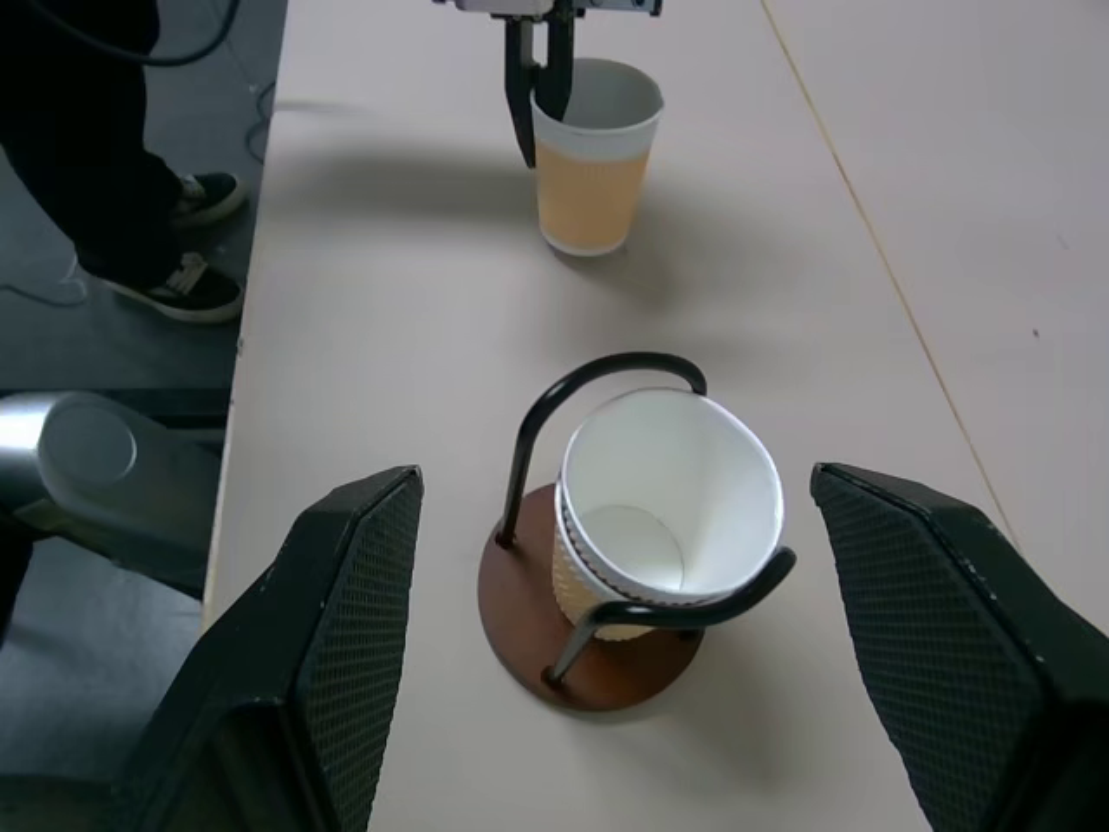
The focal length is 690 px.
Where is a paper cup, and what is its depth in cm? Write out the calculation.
Position in the image: (591, 155)
Edge pixels: (597, 59), (597, 255)
Apparent span = 255 − 59 = 196 px
Physical span ≈ 10.6 cm
Depth = focal length × physical span / apparent span = 690 × 10.6 / 196 = 37.3 cm
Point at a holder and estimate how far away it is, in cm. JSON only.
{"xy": [595, 675], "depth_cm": 29.4}
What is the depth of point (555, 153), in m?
0.353
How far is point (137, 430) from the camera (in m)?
0.471
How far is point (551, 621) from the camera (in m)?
0.300
